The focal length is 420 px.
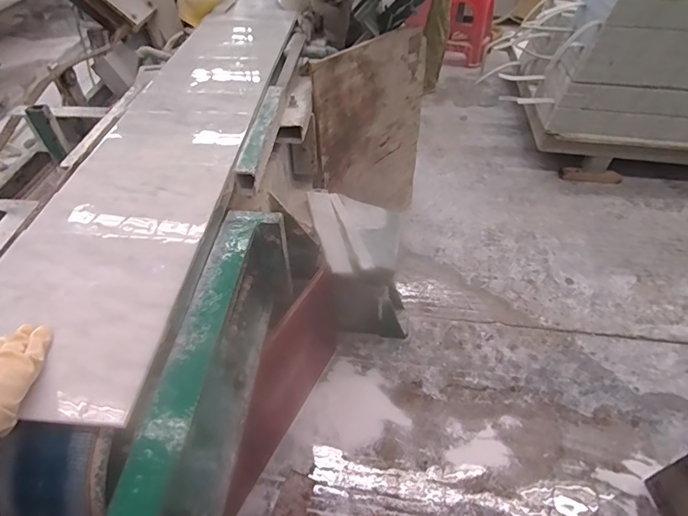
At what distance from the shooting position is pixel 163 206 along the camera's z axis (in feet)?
2.387

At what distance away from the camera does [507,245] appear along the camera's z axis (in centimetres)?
169.8

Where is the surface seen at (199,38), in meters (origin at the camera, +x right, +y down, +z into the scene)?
(-0.453, -0.685, 1.297)

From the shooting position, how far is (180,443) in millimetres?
492

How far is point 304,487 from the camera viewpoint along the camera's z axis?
95.9 cm

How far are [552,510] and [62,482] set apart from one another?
43.88 inches

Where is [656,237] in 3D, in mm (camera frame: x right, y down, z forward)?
(1214, -78, 1686)

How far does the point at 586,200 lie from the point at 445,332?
97.4cm

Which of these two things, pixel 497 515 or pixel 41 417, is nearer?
pixel 41 417

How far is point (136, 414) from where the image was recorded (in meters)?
0.503

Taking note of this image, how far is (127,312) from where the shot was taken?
1.891 ft

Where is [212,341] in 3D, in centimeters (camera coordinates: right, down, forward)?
(-18.6, 11.7, 58.4)

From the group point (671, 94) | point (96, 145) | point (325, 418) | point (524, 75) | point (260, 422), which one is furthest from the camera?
point (524, 75)

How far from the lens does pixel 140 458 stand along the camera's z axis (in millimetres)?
470

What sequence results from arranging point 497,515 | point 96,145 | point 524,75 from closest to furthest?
point 96,145, point 497,515, point 524,75

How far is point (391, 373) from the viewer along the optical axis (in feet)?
4.368

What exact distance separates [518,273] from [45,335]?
148.5cm

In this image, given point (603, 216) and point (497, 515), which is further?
point (603, 216)

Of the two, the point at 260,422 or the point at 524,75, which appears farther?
the point at 524,75

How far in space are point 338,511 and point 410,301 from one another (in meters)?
0.704

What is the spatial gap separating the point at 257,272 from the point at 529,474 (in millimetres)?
917

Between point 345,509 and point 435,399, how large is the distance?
404 millimetres

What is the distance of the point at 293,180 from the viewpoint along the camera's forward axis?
1.322 meters
